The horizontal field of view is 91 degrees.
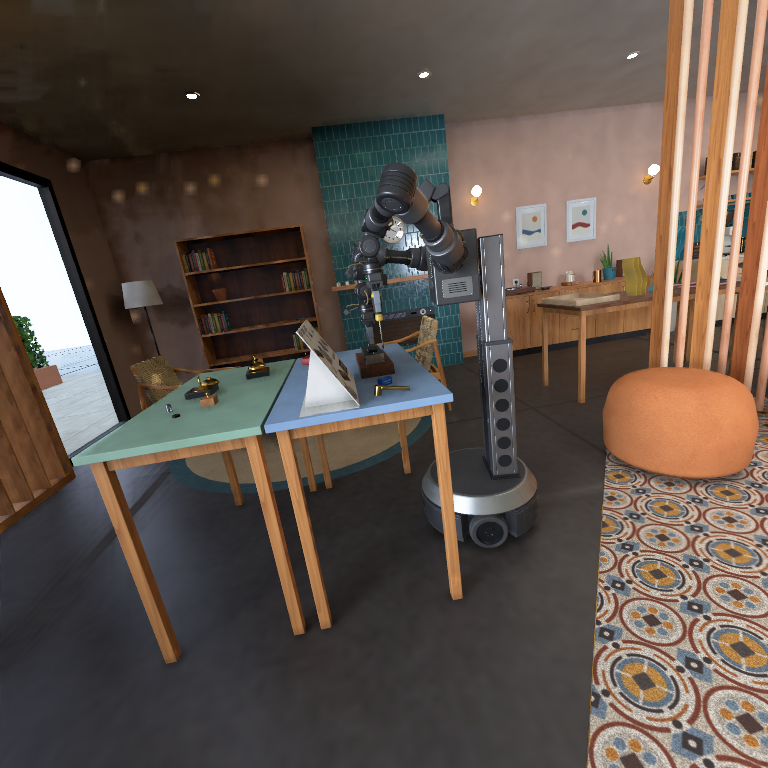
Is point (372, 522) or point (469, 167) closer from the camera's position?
point (372, 522)

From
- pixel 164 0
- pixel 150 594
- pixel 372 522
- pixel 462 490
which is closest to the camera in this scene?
pixel 150 594

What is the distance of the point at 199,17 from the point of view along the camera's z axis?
90.78 inches

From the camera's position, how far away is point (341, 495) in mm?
2274

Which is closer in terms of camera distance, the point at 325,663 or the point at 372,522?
the point at 325,663

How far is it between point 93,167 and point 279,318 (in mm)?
2542

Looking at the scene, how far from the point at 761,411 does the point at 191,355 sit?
557.1cm

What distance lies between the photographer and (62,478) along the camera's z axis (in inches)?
115.79

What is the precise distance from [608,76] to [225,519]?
539.6 centimetres

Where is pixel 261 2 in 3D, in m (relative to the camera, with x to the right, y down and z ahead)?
(-0.736, -2.293, 2.256)

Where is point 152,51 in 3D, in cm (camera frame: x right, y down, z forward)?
(-157.3, -225.9, 255.0)

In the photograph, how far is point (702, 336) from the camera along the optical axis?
2482mm

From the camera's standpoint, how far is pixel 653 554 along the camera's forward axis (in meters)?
1.53

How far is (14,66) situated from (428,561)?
403.5 cm

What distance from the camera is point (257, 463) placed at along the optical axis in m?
1.20

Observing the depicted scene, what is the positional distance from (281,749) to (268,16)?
3632 mm

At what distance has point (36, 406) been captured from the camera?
2779 millimetres

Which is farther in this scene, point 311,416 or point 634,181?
point 634,181

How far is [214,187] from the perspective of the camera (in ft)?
14.38

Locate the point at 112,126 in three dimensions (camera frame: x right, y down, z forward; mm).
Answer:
(-2520, -2390, 3484)

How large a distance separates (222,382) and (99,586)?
1.13 meters

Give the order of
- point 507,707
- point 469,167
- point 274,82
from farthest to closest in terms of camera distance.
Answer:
point 469,167, point 274,82, point 507,707

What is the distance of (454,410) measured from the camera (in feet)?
11.09
